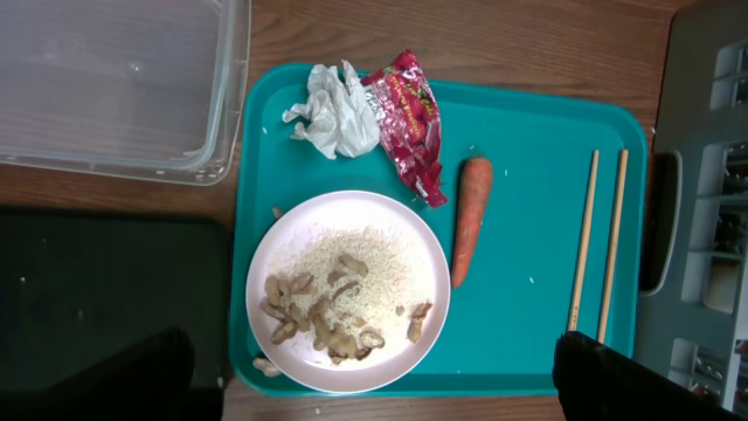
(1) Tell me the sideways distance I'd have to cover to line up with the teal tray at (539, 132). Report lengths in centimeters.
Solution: Best guess: 17.1 centimeters to the right.
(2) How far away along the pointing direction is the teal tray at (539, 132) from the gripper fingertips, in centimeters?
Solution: 32.2 centimeters along the approach axis.
